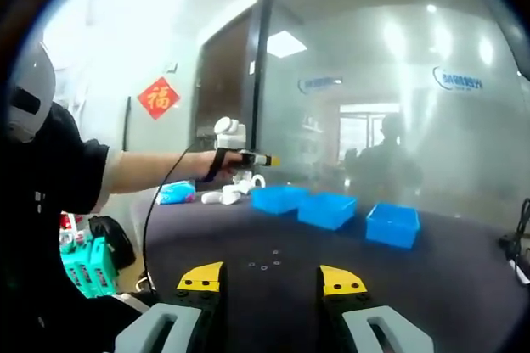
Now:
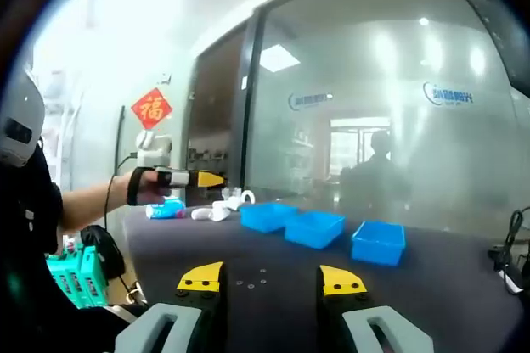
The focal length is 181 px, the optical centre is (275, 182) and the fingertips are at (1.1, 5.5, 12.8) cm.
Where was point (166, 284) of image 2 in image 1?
[176, 271]
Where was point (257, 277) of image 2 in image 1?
[270, 259]
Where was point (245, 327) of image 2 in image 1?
[248, 320]
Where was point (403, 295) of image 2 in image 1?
[415, 282]
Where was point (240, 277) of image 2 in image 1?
[252, 259]
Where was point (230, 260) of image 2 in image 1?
[241, 243]
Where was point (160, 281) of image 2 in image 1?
[170, 267]
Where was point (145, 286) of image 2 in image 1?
[154, 274]
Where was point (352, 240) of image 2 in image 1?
[367, 221]
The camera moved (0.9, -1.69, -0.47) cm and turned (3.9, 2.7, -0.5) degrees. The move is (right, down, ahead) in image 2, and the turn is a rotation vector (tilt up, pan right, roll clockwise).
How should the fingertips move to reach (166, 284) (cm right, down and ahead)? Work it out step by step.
Match in image 1: (176, 271)
Lens distortion: too large to triangulate
Depth ≈ 20.8 cm
Right of the camera ≈ -16.8 cm
Down from the camera ≈ 15.8 cm
From the fingertips = (right, down, depth) − fingertips = (-16.8, 15.8, 20.8) − (1.1, 5.5, 12.8) = (-17.9, 10.3, 8.0) cm
Would closing now pinch that exact spot? no
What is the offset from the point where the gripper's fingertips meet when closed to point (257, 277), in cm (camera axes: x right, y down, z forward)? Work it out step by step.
Match in image 1: (270, 259)
Lens distortion: small
Without the rotation = (270, 259) rotated by (-3.9, -2.7, 0.5) degrees = (260, 274)
Shift in x = 260 − 257 = 3 px, too small to triangulate
Depth ≈ 27.2 cm
Right of the camera ≈ -3.0 cm
Down from the camera ≈ 16.0 cm
From the fingertips = (right, down, depth) − fingertips = (-3.0, 16.0, 27.2) − (1.1, 5.5, 12.8) = (-4.1, 10.5, 14.4) cm
Would closing now pinch that exact spot? no
